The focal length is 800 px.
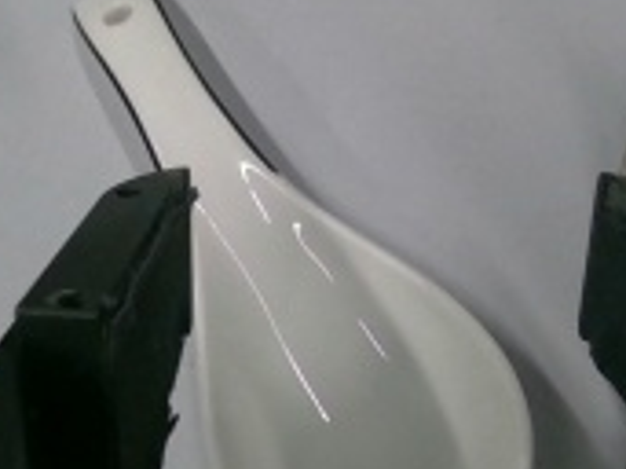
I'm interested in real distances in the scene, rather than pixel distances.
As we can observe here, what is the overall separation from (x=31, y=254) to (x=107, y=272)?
0.278 ft

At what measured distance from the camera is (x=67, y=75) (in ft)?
0.54

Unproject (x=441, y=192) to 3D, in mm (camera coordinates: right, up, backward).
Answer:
(22, 7, -138)

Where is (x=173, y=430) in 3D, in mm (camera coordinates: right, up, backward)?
(-23, -31, -132)

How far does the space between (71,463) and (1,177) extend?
10.4cm

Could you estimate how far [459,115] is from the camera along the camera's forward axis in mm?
143

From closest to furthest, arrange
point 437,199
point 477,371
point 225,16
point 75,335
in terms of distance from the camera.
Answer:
point 75,335
point 477,371
point 437,199
point 225,16

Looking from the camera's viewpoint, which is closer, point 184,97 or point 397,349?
point 397,349

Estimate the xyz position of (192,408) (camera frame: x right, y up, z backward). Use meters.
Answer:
(-0.019, -0.028, -0.131)

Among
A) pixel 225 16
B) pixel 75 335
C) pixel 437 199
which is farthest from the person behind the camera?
pixel 225 16

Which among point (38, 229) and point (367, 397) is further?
point (38, 229)

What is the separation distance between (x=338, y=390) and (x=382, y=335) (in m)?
0.01

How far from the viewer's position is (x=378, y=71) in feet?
0.49

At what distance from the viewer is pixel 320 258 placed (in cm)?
12.6

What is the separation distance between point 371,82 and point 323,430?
0.07m

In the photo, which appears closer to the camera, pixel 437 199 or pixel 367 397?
pixel 367 397

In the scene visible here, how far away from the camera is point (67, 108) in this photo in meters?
0.16

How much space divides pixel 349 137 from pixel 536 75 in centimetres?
3.6

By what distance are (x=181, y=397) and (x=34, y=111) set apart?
0.07m

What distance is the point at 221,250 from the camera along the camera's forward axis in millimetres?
129

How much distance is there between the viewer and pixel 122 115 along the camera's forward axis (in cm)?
15.9

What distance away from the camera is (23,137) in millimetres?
161

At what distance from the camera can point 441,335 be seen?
4.55 inches
